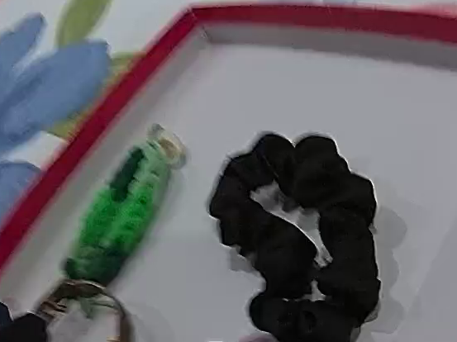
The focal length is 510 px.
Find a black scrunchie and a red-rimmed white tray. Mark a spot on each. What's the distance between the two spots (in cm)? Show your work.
Black scrunchie: at (309, 170), depth ≈ 17.8 cm
Red-rimmed white tray: at (447, 110), depth ≈ 19.2 cm
Offset across the image ≈ 6.4 cm
Depth offset = 19.2 - 17.8 = 1.4 cm
Total distance = sqrt(offset across the image^2 + depth offset^2) = sqrt(6.4^2 + 1.4^2) = 6.6 cm
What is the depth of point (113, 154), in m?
0.253
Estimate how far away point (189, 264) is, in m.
0.205
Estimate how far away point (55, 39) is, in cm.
33.5
